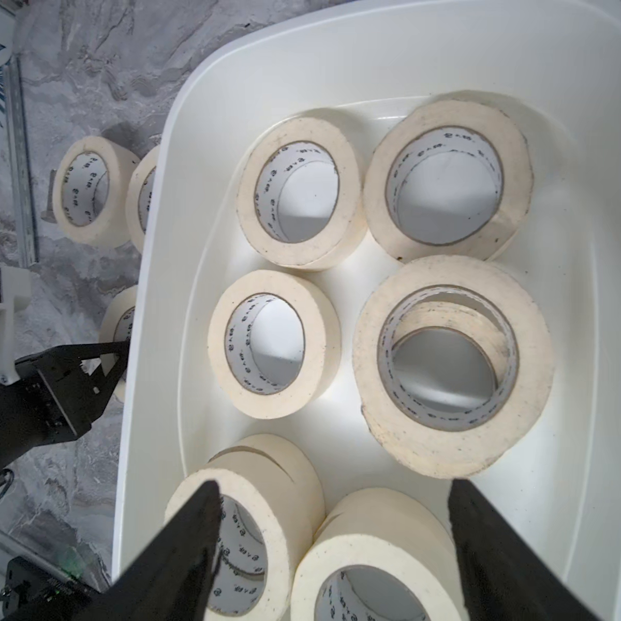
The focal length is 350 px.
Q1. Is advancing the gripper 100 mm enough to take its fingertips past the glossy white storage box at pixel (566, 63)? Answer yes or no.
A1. No

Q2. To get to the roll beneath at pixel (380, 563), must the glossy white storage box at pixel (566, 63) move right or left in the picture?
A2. Left

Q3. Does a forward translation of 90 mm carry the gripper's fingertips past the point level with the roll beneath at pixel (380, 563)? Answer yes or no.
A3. Yes

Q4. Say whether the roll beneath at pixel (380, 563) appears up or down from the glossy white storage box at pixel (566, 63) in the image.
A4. Down

